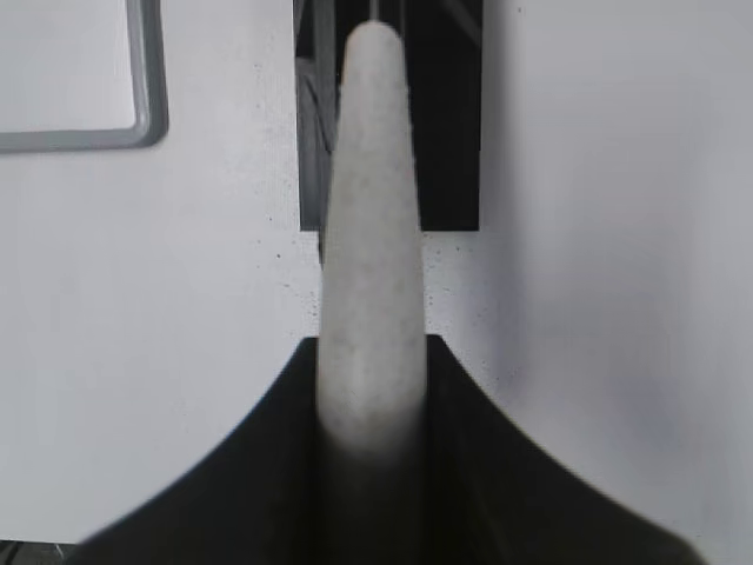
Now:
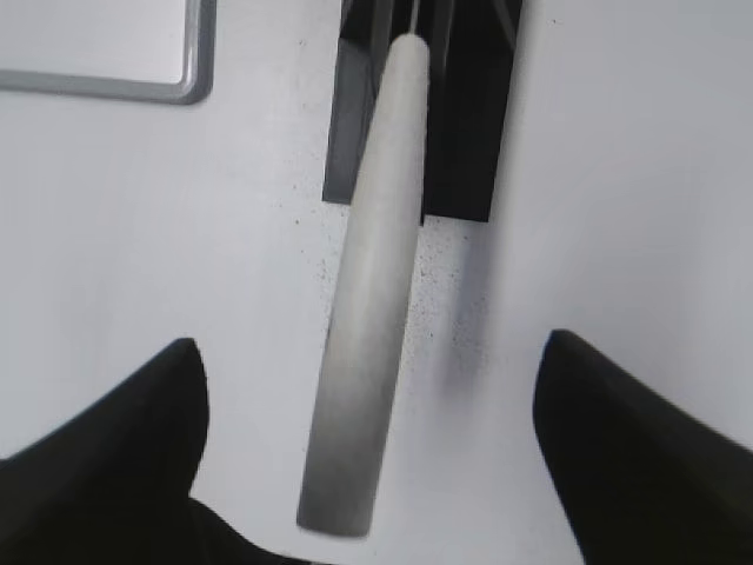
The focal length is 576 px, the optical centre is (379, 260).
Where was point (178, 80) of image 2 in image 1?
[131, 124]
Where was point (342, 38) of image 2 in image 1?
[300, 57]
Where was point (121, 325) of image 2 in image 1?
[112, 384]
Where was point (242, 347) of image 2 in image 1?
[240, 392]
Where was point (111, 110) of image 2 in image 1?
[66, 163]
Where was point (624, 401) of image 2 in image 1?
on the gripper
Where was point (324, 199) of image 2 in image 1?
[302, 228]
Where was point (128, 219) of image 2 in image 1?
[102, 275]
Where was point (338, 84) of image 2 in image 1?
[300, 105]
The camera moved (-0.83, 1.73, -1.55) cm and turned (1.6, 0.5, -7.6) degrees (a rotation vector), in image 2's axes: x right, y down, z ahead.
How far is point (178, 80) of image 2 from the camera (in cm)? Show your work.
Match in image 1: (131, 124)
Lens distortion: small
Corrected for the turn = (131, 124) rotated by (-1.6, -0.5, 7.6) degrees = (146, 109)
Disparity in x = 146 - 178 = -32 px
Pixels from centre = 146 - 379 = -233 px
Depth = (focal length · move right - pixels from centre · move ahead) / disparity = (576 · (-0.83) - (-233) · (-1.55)) / (-32) = (-478.08 - 361.15) / (-32) = -839.23 / (-32) = 26.2 cm
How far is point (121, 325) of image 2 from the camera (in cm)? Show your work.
Match in image 1: (112, 384)
Lens distortion: small
Corrected for the turn = (112, 384) rotated by (-1.6, -0.5, 7.6) degrees = (89, 364)
Disparity in y = 364 - 325 = 39 px
Pixels from centre = 364 - 260 = 104 px
Depth = (focal length · move down - pixels from centre · move ahead) / disparity = (576 · 1.73 - 104 · (-1.55)) / 39 = (996.48 - (-161.2)) / 39 = 1157.68 / 39 = 29.7 cm
